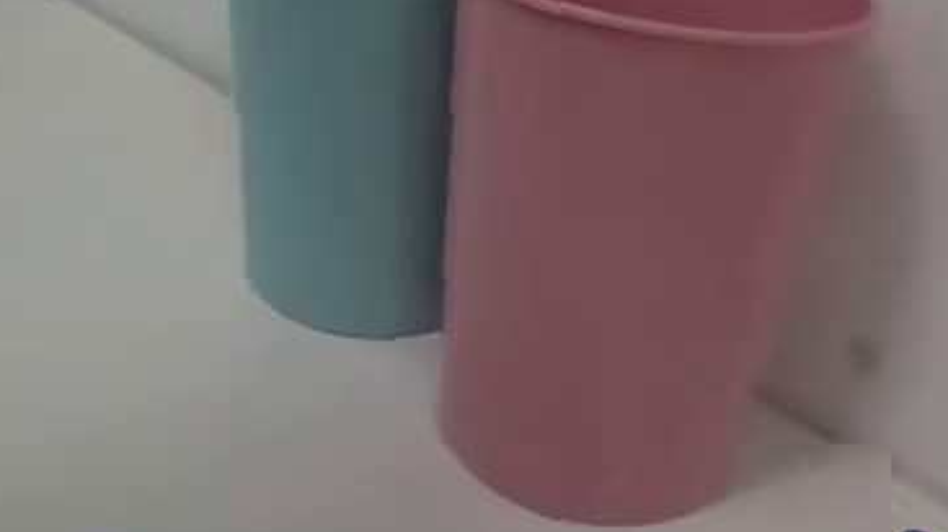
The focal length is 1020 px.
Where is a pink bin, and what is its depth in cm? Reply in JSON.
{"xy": [639, 225], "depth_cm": 36.8}
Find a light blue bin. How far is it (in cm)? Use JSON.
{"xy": [352, 96], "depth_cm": 47.2}
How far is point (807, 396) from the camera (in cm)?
52.0
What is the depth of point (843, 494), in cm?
47.6
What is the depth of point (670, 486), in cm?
44.0
